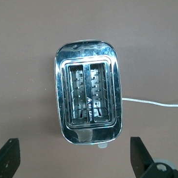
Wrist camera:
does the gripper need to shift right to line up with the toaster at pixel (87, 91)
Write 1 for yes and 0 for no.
1
